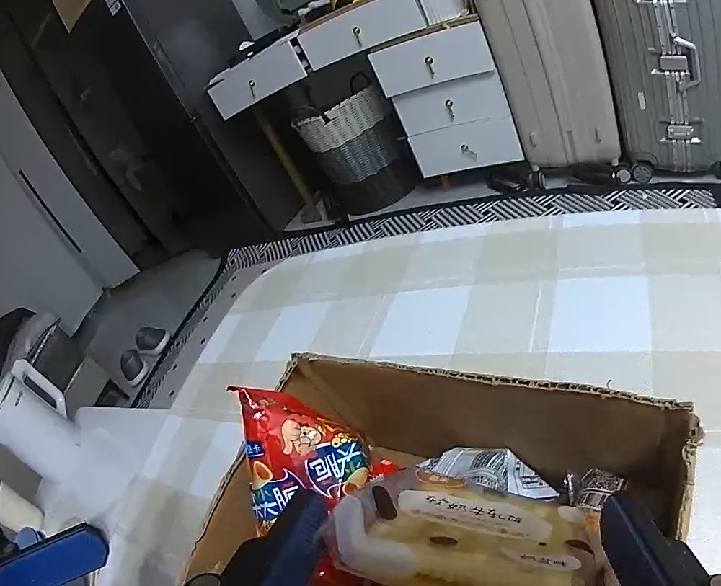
What's the distance from my viewpoint to the counter at [660, 318]? 10.5 in
Tell me by how much the spot at [531, 257] is farther from the camera than the biscuit pack at [464, 548]. 11.0 in
Work out how far the counter at [660, 318] is from the spot at [482, 189]. 55.2 in
Can you tell how much farther the camera is from the spot at [246, 235] than from the spot at [482, 189]? 23.7 in
depth of the spot at [697, 391] 8.4 in
What distance separates the spot at [555, 376] from the camera? 10.8 in
